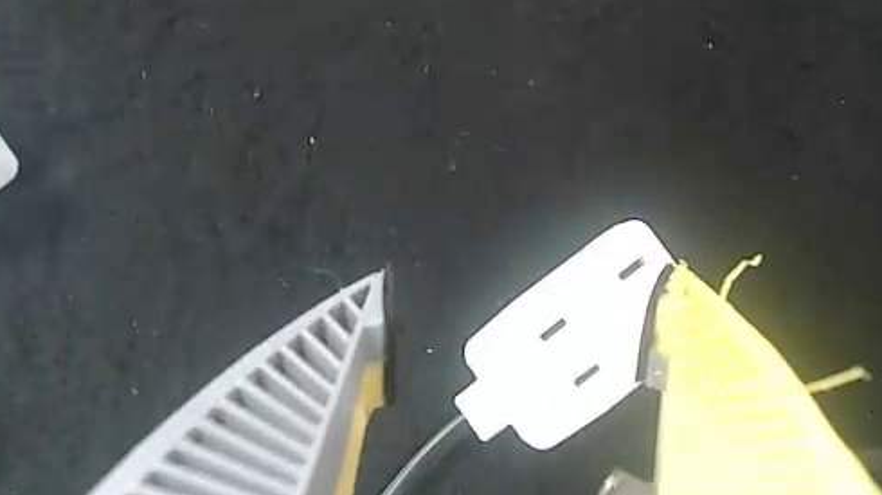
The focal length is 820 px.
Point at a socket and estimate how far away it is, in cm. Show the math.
Location: (562, 339)
Edges: (531, 288), (617, 401)
Size in the image = √((617 - 531)² + (401 - 288)²) = 142 px
Real size ≈ 3.1 cm
Distance = focal length × real size / size in the image = 820 × 3.1 / 142 = 17.9 cm
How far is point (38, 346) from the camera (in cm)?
18.2
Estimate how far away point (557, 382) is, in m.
0.178
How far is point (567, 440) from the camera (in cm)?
19.0
